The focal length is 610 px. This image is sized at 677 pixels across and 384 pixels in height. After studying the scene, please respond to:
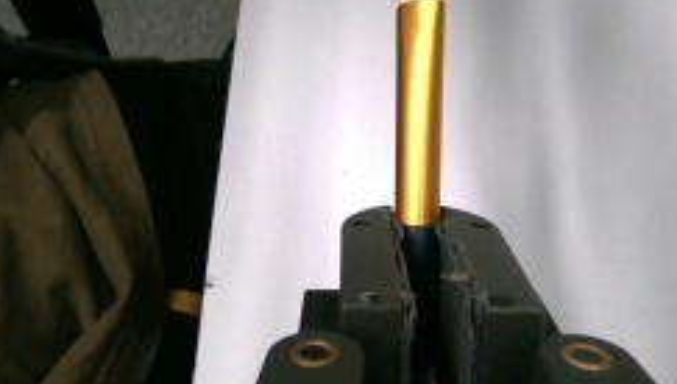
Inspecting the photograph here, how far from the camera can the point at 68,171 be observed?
1.016 ft

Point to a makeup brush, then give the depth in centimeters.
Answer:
(419, 98), 8.3 centimeters

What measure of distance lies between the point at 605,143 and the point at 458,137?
0.049 metres

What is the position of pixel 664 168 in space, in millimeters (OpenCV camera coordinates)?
(106, -8, 194)

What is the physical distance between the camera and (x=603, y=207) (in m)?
0.191

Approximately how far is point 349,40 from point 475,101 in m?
0.056

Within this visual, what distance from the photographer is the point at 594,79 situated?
213mm

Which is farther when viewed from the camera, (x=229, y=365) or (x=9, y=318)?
(x=9, y=318)

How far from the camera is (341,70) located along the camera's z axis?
0.231 metres

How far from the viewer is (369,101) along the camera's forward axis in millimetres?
223

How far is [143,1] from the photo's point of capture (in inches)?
45.56

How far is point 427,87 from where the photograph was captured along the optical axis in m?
0.083

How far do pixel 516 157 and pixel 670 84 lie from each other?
6.1cm

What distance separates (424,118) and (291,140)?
13.9cm

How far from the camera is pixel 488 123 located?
21.1cm

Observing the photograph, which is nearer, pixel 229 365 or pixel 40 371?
pixel 229 365

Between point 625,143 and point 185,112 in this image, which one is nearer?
point 625,143

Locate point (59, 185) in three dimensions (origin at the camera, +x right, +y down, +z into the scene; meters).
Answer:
(-0.140, -0.003, 0.309)
